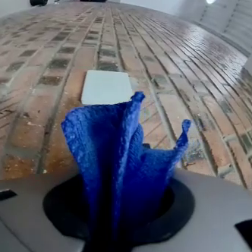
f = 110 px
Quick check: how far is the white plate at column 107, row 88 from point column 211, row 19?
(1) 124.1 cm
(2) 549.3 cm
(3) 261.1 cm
2

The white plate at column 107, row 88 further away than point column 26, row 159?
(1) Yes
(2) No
1

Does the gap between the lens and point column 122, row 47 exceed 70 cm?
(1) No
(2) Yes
1

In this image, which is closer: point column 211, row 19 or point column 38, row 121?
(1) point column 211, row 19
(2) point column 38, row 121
2

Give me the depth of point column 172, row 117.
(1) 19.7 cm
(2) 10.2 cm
1

